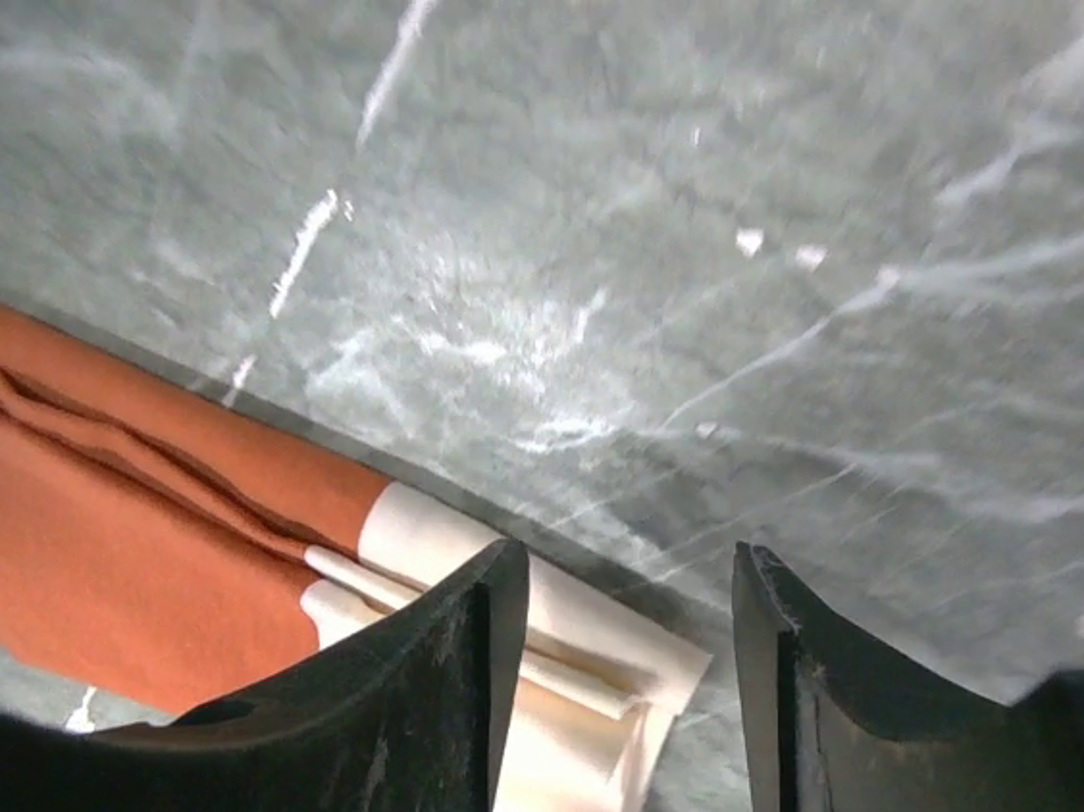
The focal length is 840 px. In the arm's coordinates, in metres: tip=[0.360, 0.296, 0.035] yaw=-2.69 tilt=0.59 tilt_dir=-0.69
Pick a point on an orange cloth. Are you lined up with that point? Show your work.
Orange cloth: pixel (77, 518)
Where the gripper would land: (660, 519)
Offset right in the picture ≈ -0.134 m
Offset up in the picture ≈ -0.008 m
Picture right, in the arm's axes = (cos(yaw), sin(yaw)) = (cos(-2.69), sin(-2.69)) = (-0.900, -0.436)
Picture up, in the arm's axes = (-sin(yaw), cos(yaw)) = (0.436, -0.900)
Move = offset right × picture right + offset up × picture up = -0.134 × (-0.900, -0.436) + (-0.008) × (0.436, -0.900) = (0.117, 0.066) m
Target = tip + move = (0.360, 0.296) + (0.117, 0.066) = (0.477, 0.362) m
Distance to move = √(0.117² + 0.066²) = 0.134 m
Lined up (within 0.02 m)? 0.134 ≥ 0.02, so no
